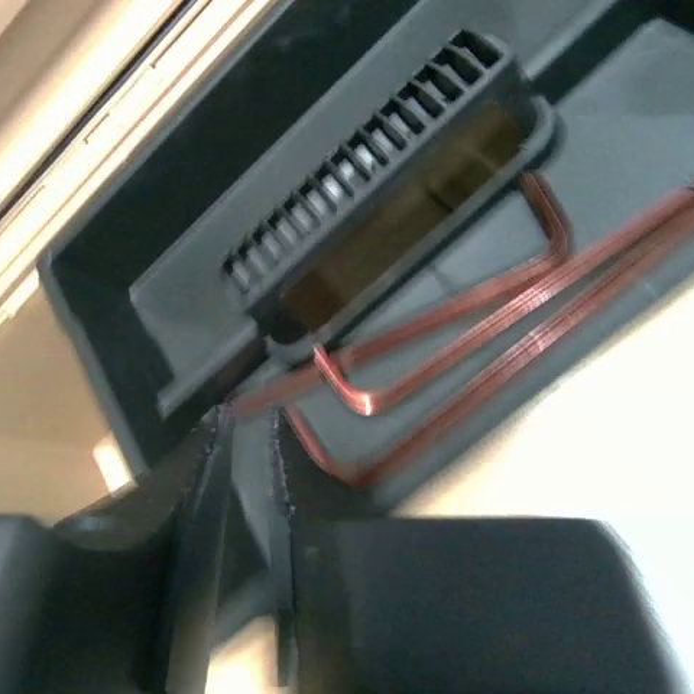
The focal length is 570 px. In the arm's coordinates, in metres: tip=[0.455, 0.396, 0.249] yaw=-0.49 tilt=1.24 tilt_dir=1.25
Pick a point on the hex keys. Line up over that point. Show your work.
Hex keys: pixel (463, 311)
Where the gripper would land: (353, 457)
Gap right in the image ≈ 0.047 m
Gap up in the image ≈ 0.052 m
Image right, in the arm's axes = (cos(yaw), sin(yaw)) = (cos(-0.49), sin(-0.49)) = (0.882, -0.471)
Image up, in the arm's axes = (-sin(yaw), cos(yaw)) = (0.471, 0.882)
Move = gap right · image right + gap up · image up = 0.047 · (0.882, -0.471) + 0.052 · (0.471, 0.882) = (0.066, 0.024) m
Goal = tip + move = (0.455, 0.396) + (0.066, 0.024) = (0.521, 0.420) m
Length of the move = √(0.066² + 0.024²) = 0.070 m
Lined up to begin with (within 0.02 m)? 0.070 ≥ 0.02, so no
